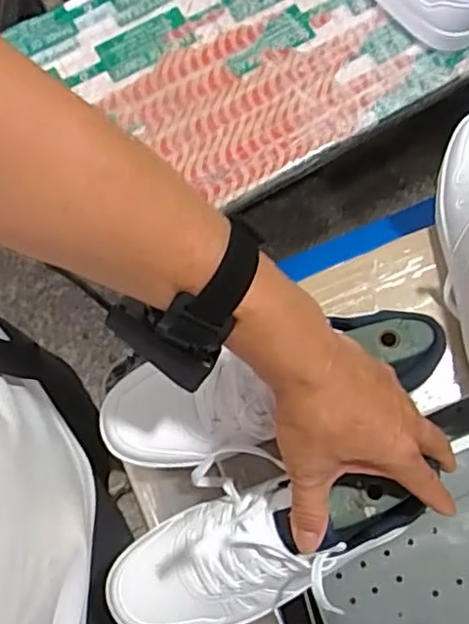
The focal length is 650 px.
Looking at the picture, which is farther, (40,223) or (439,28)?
(439,28)

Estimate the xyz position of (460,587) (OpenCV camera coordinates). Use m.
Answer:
(0.211, 0.258, 0.580)

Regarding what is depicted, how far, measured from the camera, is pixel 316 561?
44.0cm

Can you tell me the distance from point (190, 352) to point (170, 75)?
48.7cm

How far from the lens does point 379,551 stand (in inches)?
23.50

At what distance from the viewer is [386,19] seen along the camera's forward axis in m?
0.760

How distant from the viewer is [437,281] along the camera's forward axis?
59.4 centimetres

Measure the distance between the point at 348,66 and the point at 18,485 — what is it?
588 mm

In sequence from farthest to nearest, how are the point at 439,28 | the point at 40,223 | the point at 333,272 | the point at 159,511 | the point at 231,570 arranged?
the point at 439,28 > the point at 333,272 > the point at 159,511 > the point at 231,570 > the point at 40,223

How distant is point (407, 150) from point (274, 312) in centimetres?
115.8

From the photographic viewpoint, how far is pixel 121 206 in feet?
1.023

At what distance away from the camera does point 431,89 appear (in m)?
0.739

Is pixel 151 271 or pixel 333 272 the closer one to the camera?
pixel 151 271

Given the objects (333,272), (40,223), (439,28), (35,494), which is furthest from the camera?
(439,28)

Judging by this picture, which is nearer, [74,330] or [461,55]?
[461,55]

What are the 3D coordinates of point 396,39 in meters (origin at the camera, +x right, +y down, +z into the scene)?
(0.187, -0.312, 0.755)

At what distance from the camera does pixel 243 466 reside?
552 millimetres

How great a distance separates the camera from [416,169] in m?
1.375

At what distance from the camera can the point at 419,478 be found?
0.412m

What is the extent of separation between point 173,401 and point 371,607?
11.07 inches

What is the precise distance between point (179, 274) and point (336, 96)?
485 mm

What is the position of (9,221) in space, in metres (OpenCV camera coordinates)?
(-0.103, -0.041, 0.309)

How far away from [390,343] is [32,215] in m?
0.270
